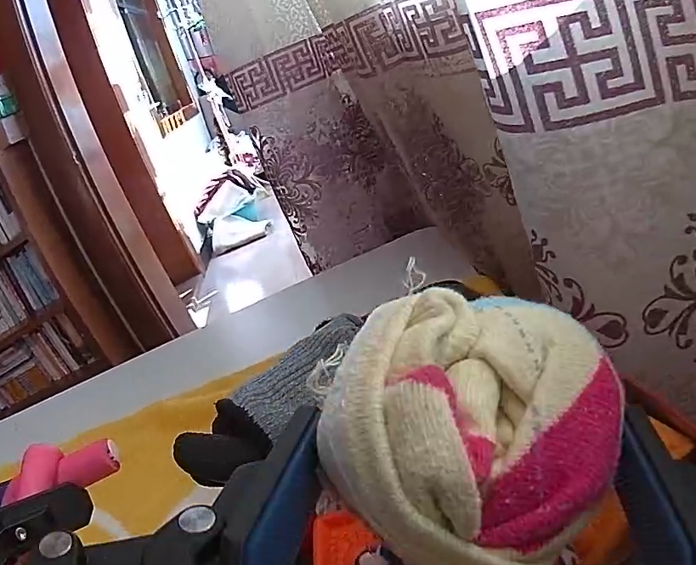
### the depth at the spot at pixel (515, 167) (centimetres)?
19.9 centimetres

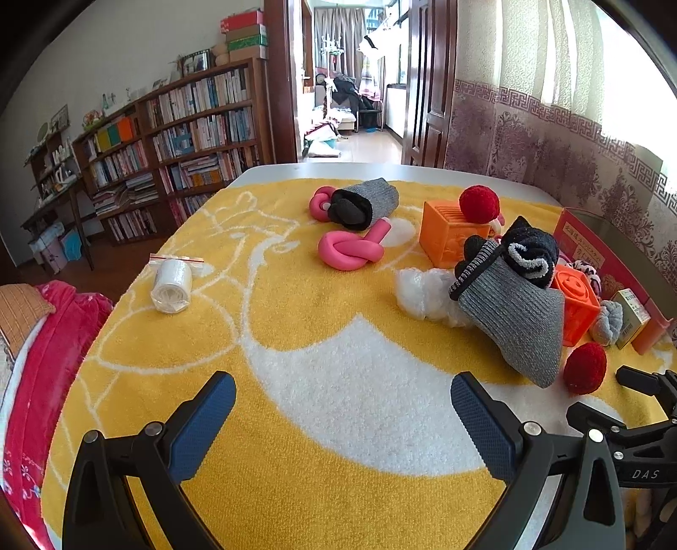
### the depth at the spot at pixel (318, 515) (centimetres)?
10.3 centimetres

